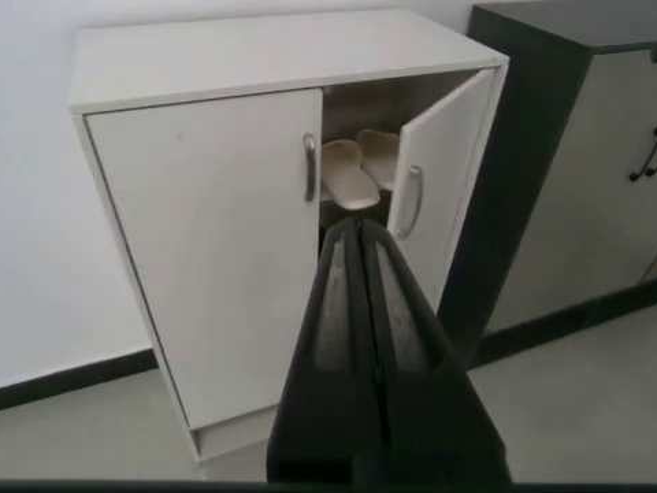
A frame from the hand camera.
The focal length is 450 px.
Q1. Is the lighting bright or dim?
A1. Rather dim

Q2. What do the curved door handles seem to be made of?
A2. Metal

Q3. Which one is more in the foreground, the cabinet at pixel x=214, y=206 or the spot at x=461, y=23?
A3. The nearer one is the cabinet at pixel x=214, y=206.

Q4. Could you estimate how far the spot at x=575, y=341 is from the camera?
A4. The camera is 45 in from the spot at x=575, y=341.

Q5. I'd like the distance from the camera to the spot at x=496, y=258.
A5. 34 in or so.

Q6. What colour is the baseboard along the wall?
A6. The baseboard is black.

